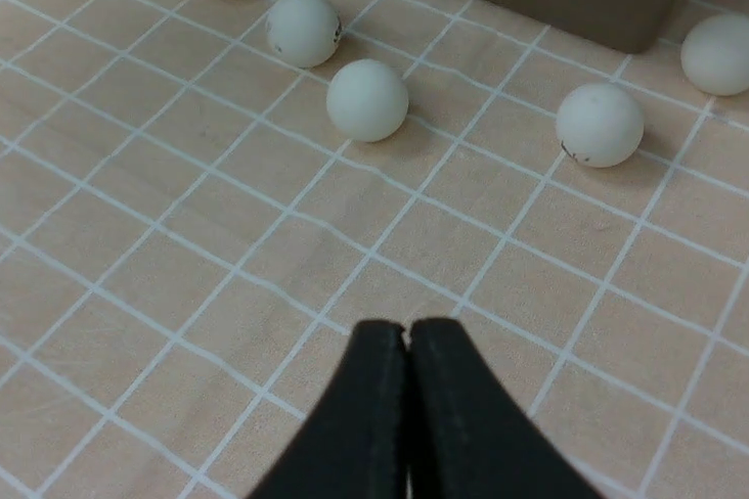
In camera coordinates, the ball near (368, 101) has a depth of 0.44 metres.
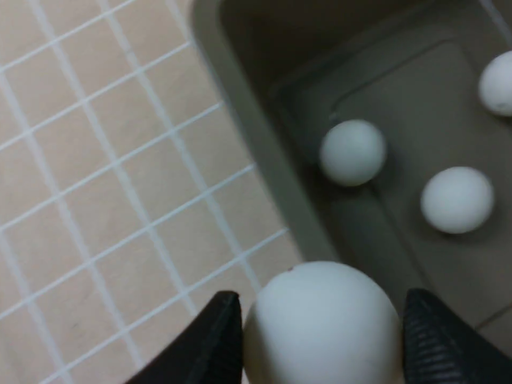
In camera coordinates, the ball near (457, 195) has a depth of 0.28 metres.
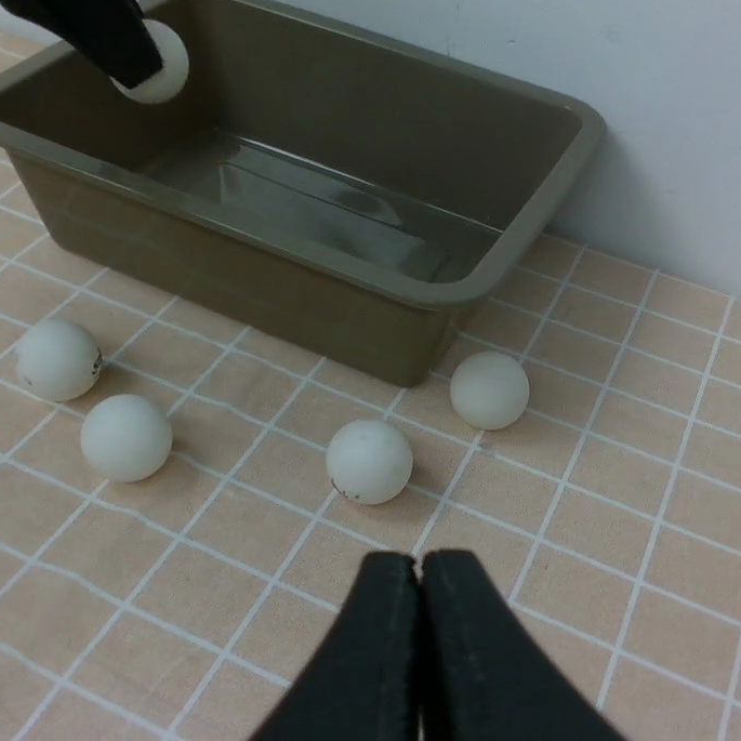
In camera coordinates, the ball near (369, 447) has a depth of 0.44 metres.
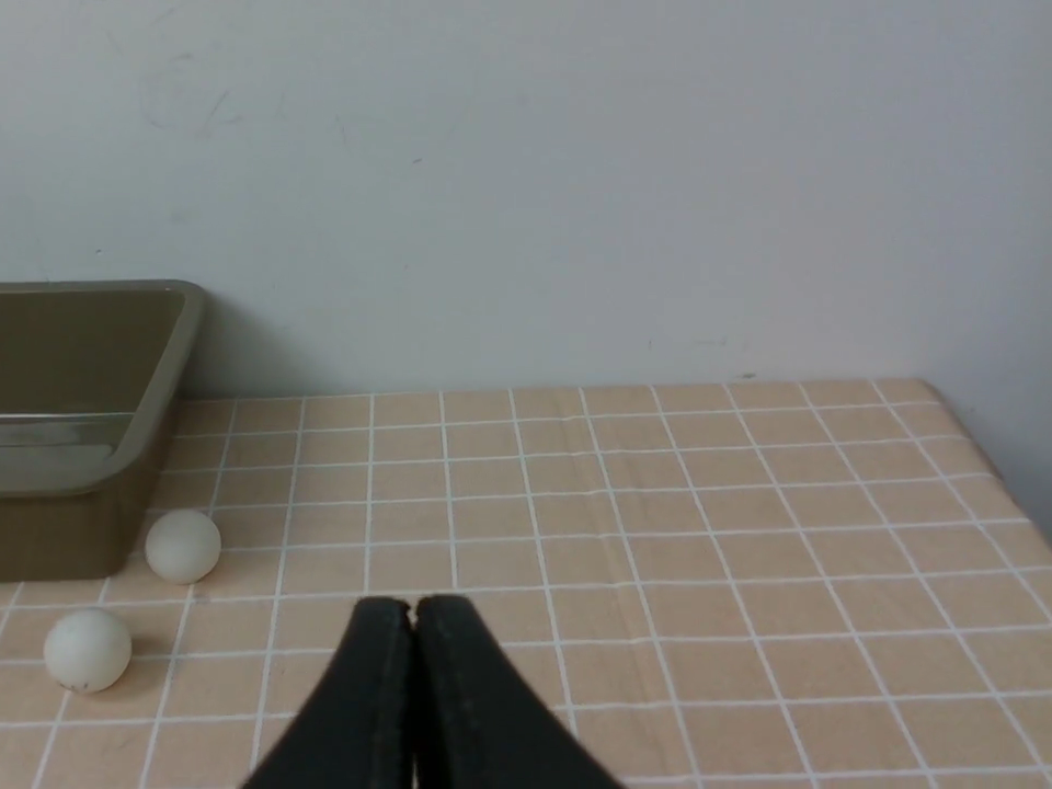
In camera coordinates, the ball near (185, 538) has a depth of 0.52 metres.
